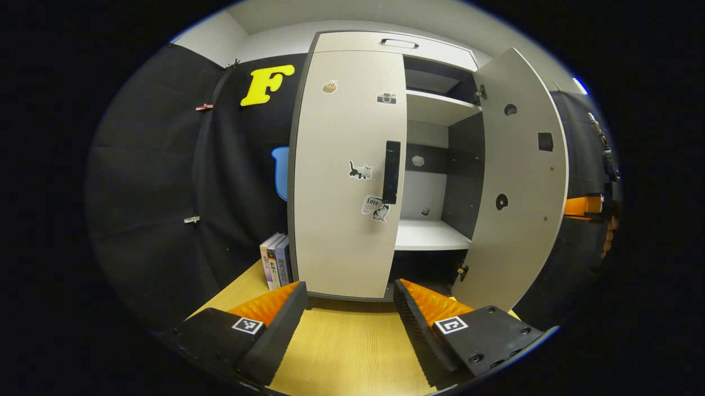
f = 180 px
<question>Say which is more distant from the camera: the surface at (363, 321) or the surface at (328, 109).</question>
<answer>the surface at (363, 321)</answer>
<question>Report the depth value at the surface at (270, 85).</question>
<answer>70.5 centimeters</answer>
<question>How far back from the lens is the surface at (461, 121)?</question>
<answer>49.3 centimeters</answer>
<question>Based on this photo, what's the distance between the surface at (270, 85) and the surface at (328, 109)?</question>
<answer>67.0 centimeters</answer>
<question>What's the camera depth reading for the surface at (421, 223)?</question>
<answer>64.0 centimeters</answer>
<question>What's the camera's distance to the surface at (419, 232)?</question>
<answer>54.2 centimeters</answer>
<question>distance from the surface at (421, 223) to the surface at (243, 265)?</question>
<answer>101.7 centimeters</answer>
